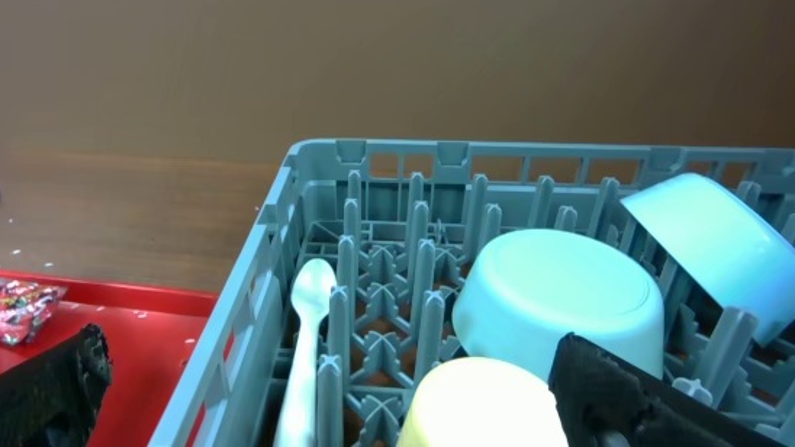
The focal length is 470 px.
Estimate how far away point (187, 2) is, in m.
0.59
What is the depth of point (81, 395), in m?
0.09
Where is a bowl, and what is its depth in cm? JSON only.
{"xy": [718, 238], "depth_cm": 27.3}
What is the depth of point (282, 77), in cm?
61.1
